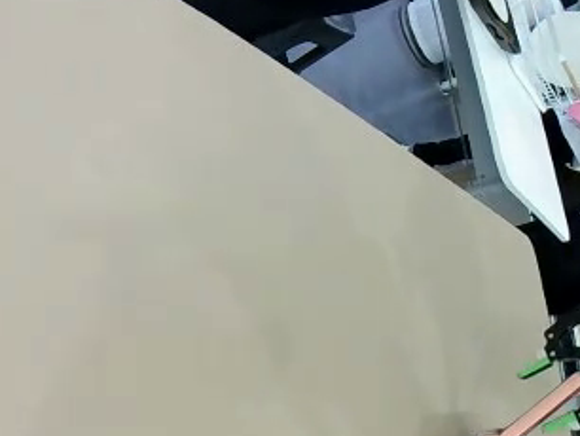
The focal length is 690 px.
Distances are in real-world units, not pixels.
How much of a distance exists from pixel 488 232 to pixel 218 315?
2.217 feet

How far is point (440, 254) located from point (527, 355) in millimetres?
340

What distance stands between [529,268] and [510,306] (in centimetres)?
20.5

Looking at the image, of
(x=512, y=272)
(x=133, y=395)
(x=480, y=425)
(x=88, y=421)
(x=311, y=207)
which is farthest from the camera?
(x=512, y=272)

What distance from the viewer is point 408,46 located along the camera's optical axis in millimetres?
3581

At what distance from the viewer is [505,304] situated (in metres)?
1.006

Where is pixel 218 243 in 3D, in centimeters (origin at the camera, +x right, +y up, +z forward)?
(-5.0, -1.7, 47.7)

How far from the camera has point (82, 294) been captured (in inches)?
14.32

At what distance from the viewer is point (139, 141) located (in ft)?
1.446

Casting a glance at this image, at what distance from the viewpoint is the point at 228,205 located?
0.499 metres

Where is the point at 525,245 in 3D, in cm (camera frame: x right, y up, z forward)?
(43.3, -4.5, 121.7)

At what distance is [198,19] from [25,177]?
239 millimetres

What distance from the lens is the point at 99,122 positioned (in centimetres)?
41.4

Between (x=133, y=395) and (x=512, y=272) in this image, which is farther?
(x=512, y=272)

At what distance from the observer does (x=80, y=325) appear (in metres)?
0.357

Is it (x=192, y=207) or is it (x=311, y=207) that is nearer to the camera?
(x=192, y=207)

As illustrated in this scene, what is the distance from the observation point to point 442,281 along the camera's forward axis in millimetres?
809

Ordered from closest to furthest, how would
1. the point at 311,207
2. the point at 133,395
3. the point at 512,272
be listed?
the point at 133,395 < the point at 311,207 < the point at 512,272

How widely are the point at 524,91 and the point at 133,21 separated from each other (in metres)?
1.492

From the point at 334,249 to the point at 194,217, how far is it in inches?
7.21

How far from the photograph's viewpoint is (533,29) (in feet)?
6.038

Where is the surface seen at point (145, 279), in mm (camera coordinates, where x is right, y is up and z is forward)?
(-88, -35, 408)

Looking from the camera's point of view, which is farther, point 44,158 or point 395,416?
point 395,416
